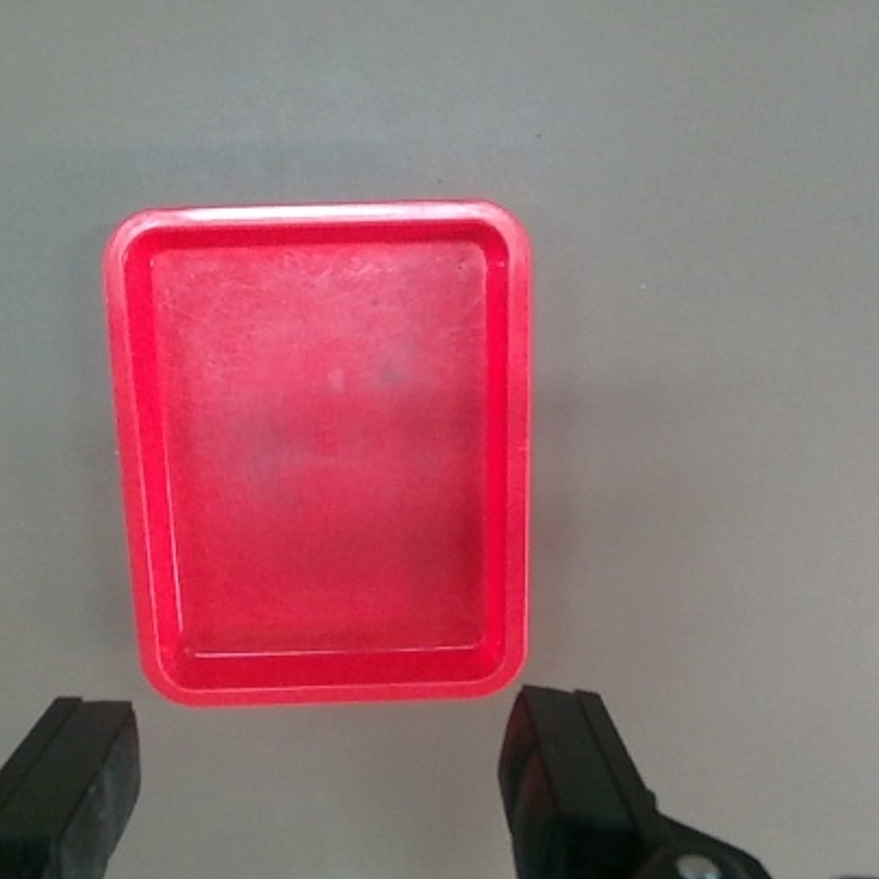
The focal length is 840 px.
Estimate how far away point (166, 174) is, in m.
0.531
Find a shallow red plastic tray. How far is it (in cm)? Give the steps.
Pixel: (320, 365)
Endpoints: (315, 207), (329, 700)
Size in pixels = sqrt((329 - 315)^2 + (700 - 207)^2) = 493 px
Physical size: about 32.6 cm
Distance from the camera = focal length * physical size / size in pixels = 840 * 32.6 / 493 = 55.5 cm
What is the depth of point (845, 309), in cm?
55.5
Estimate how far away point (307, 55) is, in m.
0.517
